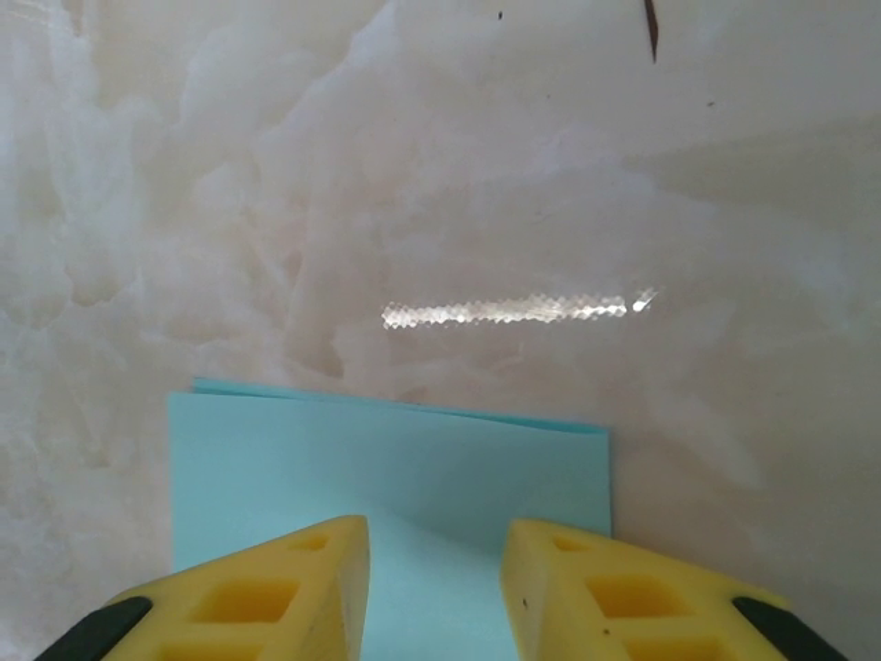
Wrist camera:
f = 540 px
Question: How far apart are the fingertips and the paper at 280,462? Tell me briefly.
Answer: Distance from the claw tips to the paper at 280,462 is estimated at 4.0 cm.

